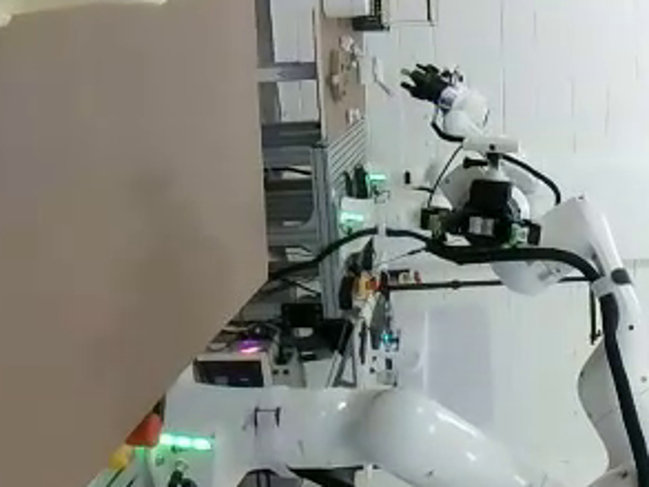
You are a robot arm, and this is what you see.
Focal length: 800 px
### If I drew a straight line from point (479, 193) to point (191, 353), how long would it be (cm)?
45.4 cm

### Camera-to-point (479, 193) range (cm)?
106.7 cm

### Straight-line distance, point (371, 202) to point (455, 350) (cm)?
64.7 cm

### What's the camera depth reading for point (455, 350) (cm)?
296.9 cm

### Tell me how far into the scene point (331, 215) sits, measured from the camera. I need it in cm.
262.7 cm

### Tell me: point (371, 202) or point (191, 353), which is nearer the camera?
Point (191, 353)

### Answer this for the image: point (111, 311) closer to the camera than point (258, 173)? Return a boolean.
True

